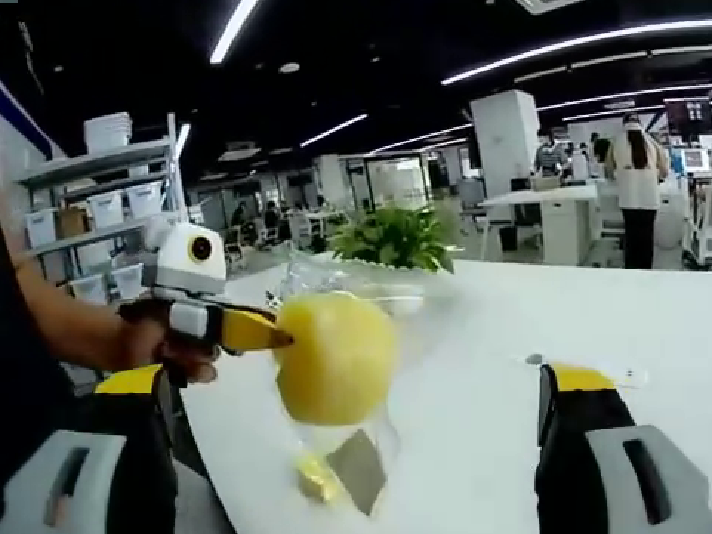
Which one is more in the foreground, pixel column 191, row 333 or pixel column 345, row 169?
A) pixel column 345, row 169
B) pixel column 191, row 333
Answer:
B
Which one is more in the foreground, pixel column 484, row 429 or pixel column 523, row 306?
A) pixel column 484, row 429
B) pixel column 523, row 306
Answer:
A
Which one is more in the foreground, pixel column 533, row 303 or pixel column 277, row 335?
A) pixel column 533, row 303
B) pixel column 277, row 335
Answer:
B
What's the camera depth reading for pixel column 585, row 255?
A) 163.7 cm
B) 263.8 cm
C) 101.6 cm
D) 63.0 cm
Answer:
B
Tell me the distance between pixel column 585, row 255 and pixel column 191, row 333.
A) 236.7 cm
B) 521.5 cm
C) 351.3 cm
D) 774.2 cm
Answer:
C
